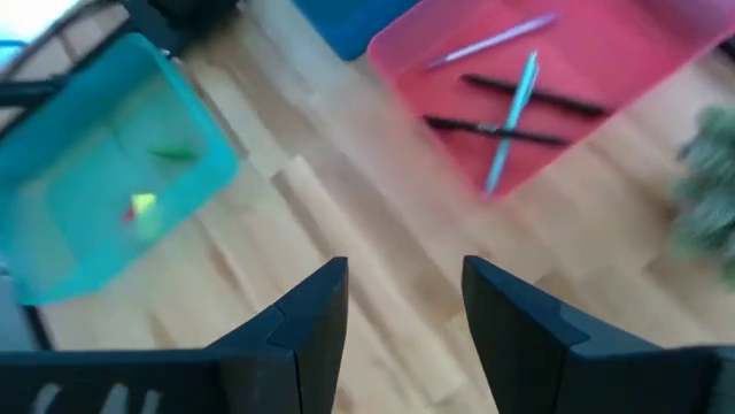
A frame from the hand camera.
Which direction, left or right, would you tug the pink bin at (618, 44) to get it farther from the middle of the image? -> right
Which way, right or left, should the pink bin at (618, 44) be pushed, as seen from the camera, to bring it to the middle of the picture? -> left
